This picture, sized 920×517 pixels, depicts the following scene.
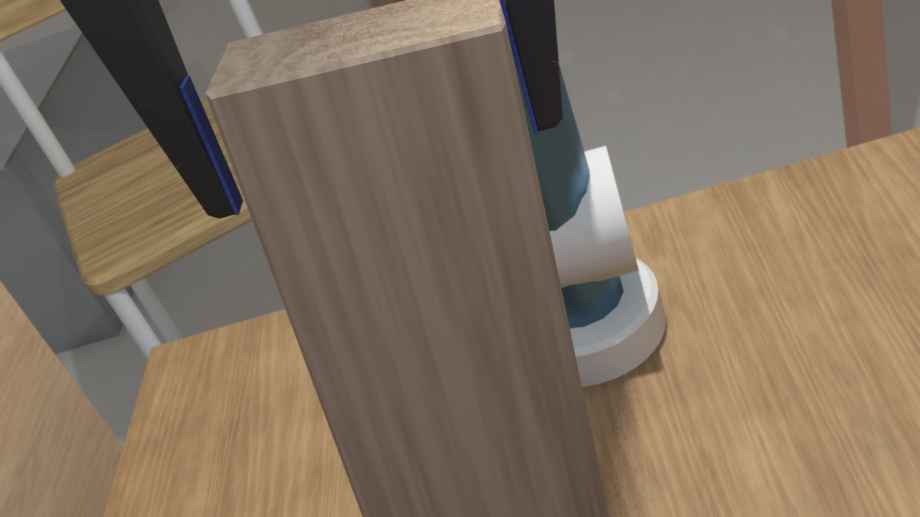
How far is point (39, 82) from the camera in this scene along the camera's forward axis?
2.208 metres

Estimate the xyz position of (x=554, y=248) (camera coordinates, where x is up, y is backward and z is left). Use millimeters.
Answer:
(6, -621, -57)

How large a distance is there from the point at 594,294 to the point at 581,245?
0.049m

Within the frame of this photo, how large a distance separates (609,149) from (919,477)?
1.617 meters

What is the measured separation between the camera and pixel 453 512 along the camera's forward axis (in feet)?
0.790

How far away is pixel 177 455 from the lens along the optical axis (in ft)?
2.452

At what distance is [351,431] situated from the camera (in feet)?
0.747

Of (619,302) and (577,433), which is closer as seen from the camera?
(577,433)

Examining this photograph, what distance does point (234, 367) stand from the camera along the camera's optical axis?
0.809m

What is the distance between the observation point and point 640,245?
77.1 centimetres

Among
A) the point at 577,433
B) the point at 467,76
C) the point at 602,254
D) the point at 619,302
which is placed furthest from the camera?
the point at 619,302

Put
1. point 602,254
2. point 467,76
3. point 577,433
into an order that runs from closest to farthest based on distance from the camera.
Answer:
point 467,76, point 577,433, point 602,254

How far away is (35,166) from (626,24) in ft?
4.577

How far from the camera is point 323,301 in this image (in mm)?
211

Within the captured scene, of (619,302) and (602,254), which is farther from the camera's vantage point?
(619,302)

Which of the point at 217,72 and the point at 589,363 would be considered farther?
the point at 589,363

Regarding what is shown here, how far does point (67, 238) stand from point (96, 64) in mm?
544

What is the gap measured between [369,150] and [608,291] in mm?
483

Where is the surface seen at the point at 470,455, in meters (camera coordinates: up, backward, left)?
(-0.044, -0.233, -0.002)

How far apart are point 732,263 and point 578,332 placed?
0.136 meters

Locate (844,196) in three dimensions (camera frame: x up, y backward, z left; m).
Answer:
(0.045, -0.743, -0.275)

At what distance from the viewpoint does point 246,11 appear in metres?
1.723

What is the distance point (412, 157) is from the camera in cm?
19.6
